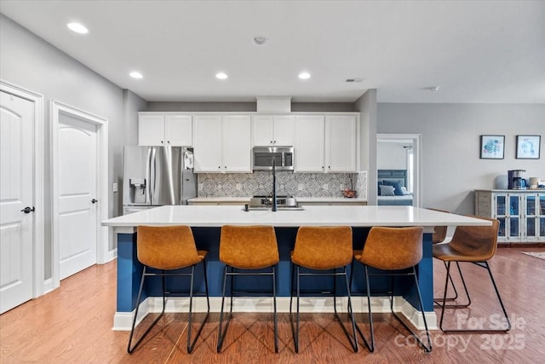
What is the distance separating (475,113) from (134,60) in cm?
580

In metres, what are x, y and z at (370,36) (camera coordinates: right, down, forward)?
(0.96, -1.43, 2.73)

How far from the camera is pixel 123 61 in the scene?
3.34 m

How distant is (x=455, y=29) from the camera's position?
103 inches

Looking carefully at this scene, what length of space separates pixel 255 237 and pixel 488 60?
3565 mm

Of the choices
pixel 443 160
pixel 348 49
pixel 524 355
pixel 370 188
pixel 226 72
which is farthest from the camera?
pixel 443 160

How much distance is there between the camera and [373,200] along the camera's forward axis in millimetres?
4414

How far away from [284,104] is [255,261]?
3.35 metres

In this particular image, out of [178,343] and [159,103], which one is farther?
[159,103]

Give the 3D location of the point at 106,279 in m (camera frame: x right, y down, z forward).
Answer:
(-1.97, 1.16, 3.31)

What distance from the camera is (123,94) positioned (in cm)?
440

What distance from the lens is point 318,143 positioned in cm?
478

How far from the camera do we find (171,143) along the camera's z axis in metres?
4.78

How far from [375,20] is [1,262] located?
3936mm

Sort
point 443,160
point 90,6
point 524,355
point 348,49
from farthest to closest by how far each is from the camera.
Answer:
1. point 443,160
2. point 348,49
3. point 90,6
4. point 524,355

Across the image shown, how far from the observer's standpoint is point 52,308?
257 centimetres

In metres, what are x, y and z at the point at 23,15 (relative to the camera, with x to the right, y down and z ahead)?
(-2.17, -1.45, 2.43)

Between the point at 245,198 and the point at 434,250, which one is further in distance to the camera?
the point at 245,198

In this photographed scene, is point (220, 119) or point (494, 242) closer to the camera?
point (494, 242)

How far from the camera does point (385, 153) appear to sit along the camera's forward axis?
31.1 ft

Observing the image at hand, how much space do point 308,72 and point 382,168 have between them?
673 centimetres

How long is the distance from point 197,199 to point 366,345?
133 inches

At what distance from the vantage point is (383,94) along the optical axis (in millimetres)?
4629
